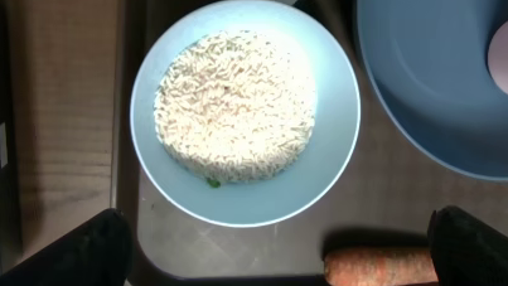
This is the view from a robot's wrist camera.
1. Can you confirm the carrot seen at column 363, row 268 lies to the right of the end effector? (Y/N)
Y
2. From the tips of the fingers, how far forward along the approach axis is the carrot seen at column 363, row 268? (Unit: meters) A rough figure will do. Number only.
0.11
